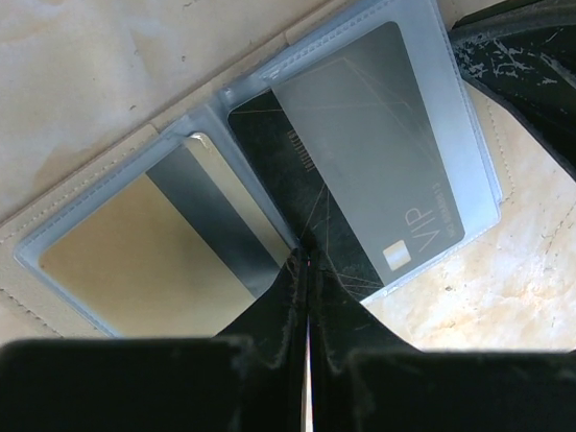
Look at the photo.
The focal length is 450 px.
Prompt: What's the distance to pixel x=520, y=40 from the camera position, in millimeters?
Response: About 112mm

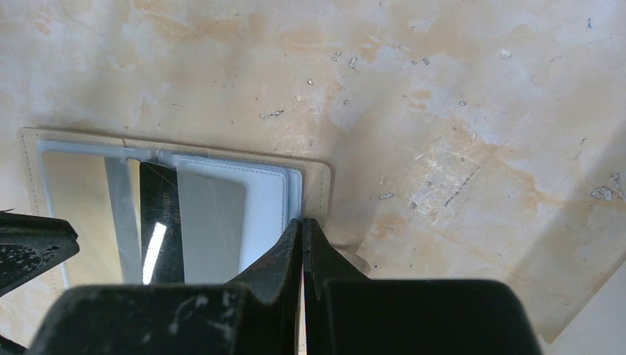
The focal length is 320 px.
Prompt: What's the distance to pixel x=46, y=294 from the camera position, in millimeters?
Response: About 202mm

